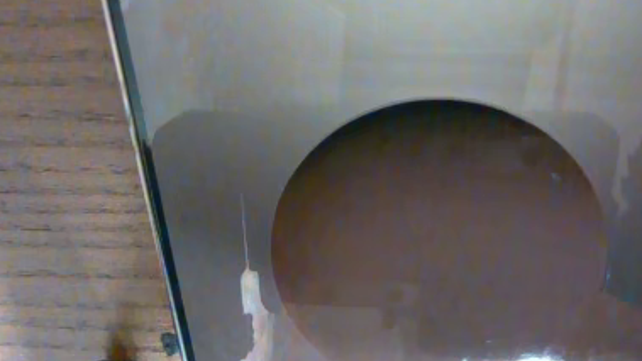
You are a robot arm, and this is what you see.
> Judge whether the spot at pixel (585, 11) lies more than 3 cm away from the camera.
Yes
> i need the depth for the spot at pixel (365, 292)
No need to be exact.
Approximately 9 cm.
> What's the camera depth reading for the spot at pixel (290, 149)? No need to be exact.
I'd estimate 8 cm.
